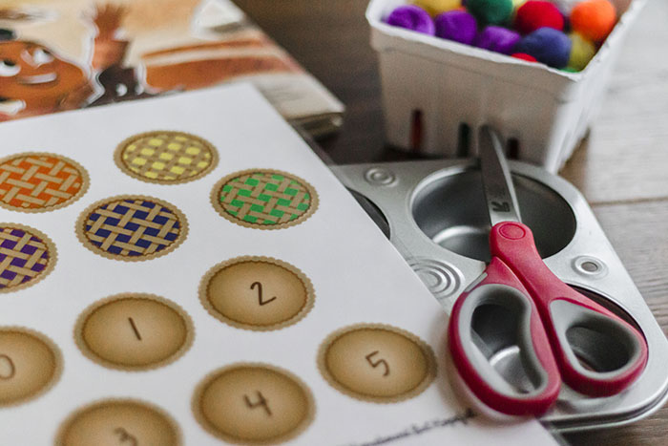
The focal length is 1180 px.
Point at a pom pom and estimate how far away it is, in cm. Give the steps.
Pixel: (547, 47)
Edge pixels: (520, 40), (570, 53)
Span in the image = √((570 − 520)² + (53 − 40)²) = 52 px
Actual span ≈ 2.5 cm
Distance from the camera = focal length × actual span ÷ span in the image = 1180 × 2.5 ÷ 52 = 56.7 cm
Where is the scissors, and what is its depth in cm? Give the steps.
Pixel: (534, 315)
Edge pixels: (480, 129), (580, 392)
Span in the image = √((580 − 480)² + (392 − 129)²) = 281 px
Actual span ≈ 11.4 cm
Distance from the camera = focal length × actual span ÷ span in the image = 1180 × 11.4 ÷ 281 = 47.9 cm
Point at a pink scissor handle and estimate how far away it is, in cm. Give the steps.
Pixel: (574, 321)
Edge pixels: (495, 225), (627, 386)
Span in the image = √((627 − 495)² + (386 − 225)²) = 208 px
Actual span ≈ 8.4 cm
Distance from the camera = focal length × actual span ÷ span in the image = 1180 × 8.4 ÷ 208 = 47.7 cm
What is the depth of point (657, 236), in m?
0.582
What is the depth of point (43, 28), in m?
0.672
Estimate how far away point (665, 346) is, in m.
0.490
